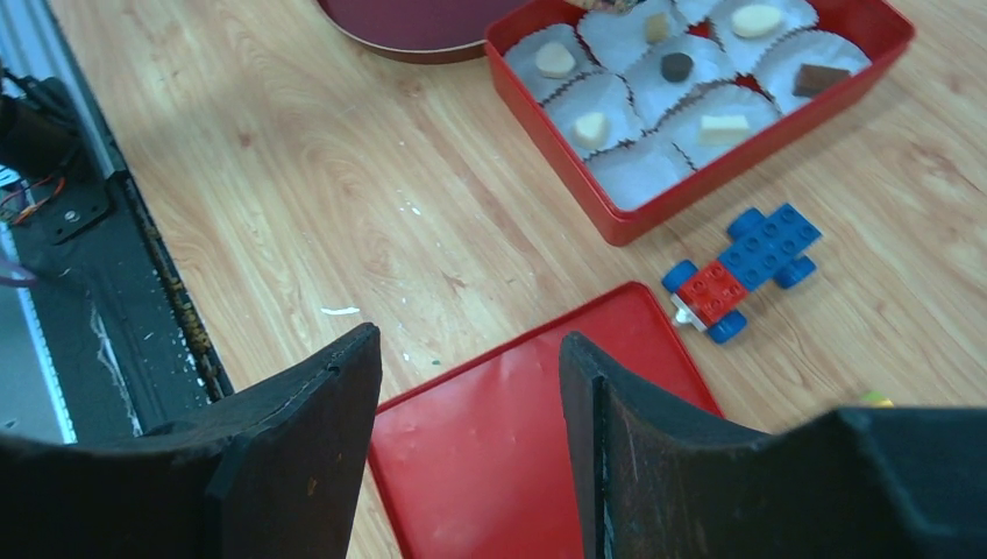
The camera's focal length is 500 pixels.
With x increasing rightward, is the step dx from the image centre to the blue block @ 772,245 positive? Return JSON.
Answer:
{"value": "yes"}
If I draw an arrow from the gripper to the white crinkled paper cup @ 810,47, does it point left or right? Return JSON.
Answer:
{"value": "right"}
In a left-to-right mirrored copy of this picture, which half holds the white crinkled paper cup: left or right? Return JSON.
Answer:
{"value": "left"}
